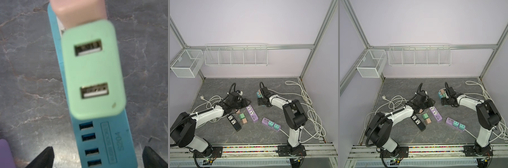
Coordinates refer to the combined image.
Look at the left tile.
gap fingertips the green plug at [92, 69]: 77 mm.
